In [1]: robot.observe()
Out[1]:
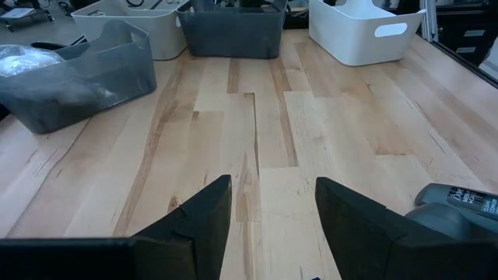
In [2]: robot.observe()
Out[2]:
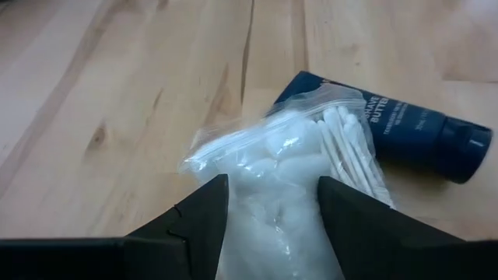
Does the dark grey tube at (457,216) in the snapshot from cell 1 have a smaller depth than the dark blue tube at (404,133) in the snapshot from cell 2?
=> No.
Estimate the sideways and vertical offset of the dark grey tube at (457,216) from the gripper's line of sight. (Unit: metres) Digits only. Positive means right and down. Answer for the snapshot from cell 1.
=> [+0.139, +0.056]
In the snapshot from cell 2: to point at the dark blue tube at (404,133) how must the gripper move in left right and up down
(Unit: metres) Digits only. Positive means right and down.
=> [+0.061, -0.020]
